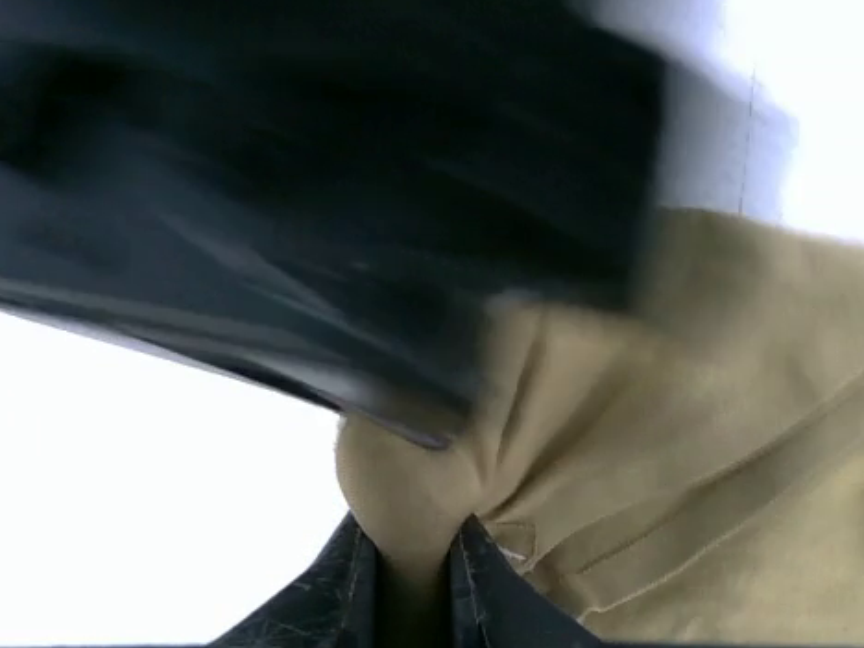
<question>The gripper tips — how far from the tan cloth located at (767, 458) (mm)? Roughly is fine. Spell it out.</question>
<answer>seventy-two millimetres</answer>
